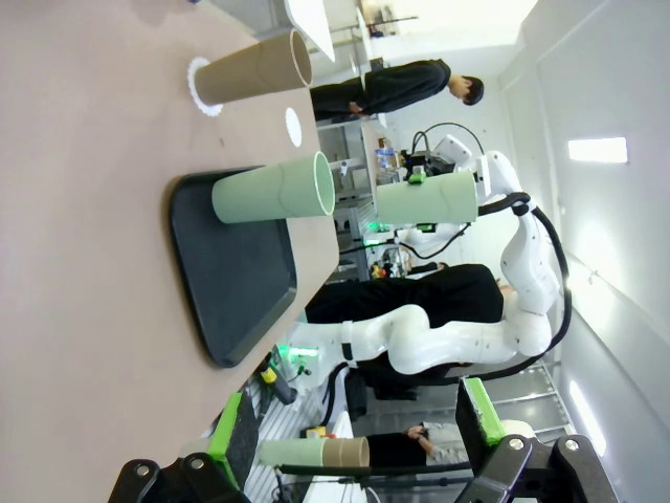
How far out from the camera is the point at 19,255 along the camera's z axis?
0.227m

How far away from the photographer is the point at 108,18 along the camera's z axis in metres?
0.316

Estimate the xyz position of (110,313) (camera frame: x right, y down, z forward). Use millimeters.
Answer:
(-213, 53, 320)

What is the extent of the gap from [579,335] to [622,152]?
189.0 cm

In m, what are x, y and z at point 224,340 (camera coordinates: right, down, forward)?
(-0.152, 0.113, 0.511)

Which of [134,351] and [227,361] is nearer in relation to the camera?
[134,351]

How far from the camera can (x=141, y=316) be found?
1.192 feet

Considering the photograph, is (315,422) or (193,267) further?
(315,422)

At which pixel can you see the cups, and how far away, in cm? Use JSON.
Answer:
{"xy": [274, 191], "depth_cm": 48.1}

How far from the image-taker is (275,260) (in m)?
0.712

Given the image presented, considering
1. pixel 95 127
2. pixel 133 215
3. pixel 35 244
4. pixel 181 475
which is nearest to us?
pixel 181 475

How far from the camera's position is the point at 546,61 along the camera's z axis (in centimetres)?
305.3

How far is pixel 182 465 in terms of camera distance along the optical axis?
9.3 cm

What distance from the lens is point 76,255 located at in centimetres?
28.9

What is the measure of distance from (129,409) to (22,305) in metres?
0.151

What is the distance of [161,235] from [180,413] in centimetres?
20.8

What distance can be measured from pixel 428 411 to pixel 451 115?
3743 millimetres

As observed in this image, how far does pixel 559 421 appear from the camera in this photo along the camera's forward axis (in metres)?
3.162
